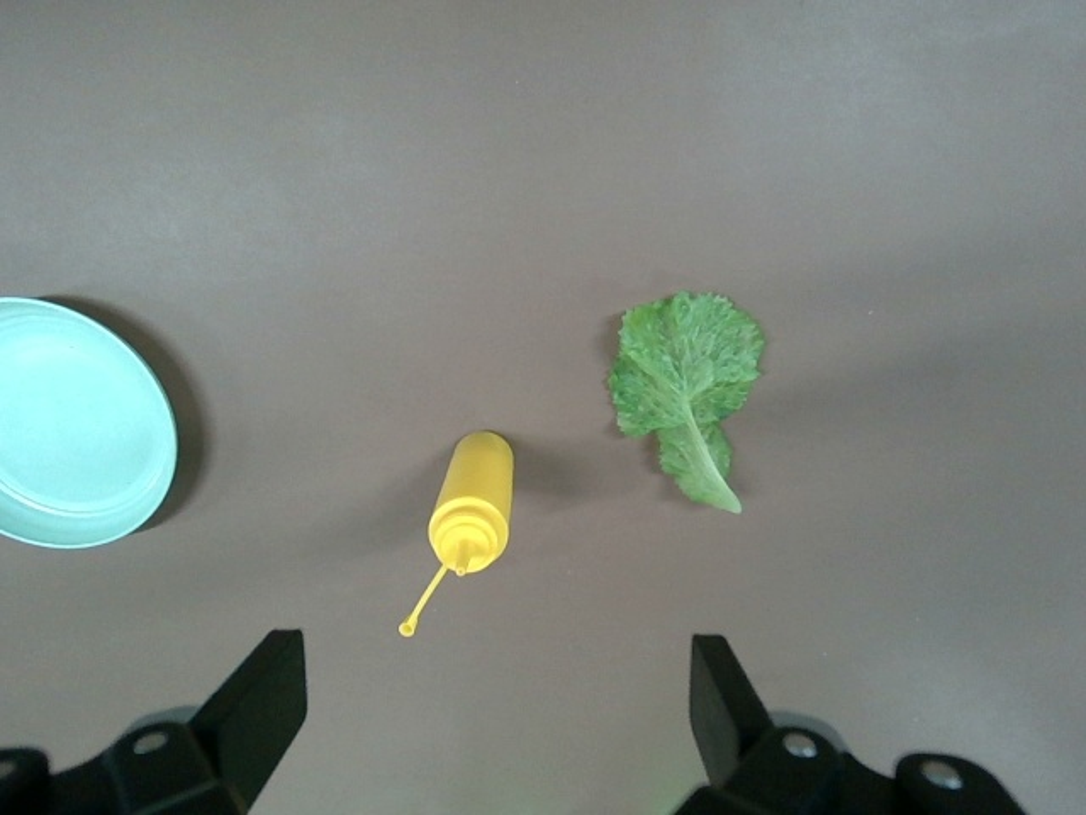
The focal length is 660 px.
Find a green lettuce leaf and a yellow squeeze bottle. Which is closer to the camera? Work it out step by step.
Green lettuce leaf: pixel (684, 372), depth ≈ 48.5 cm
Yellow squeeze bottle: pixel (469, 522), depth ≈ 38.2 cm
Comparison: 38.2 < 48.5
Closer to the camera: yellow squeeze bottle
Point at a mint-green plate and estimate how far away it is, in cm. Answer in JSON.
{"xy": [89, 433], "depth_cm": 51.2}
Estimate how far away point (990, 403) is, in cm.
51.6
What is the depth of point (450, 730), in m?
0.605
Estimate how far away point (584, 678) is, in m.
0.589
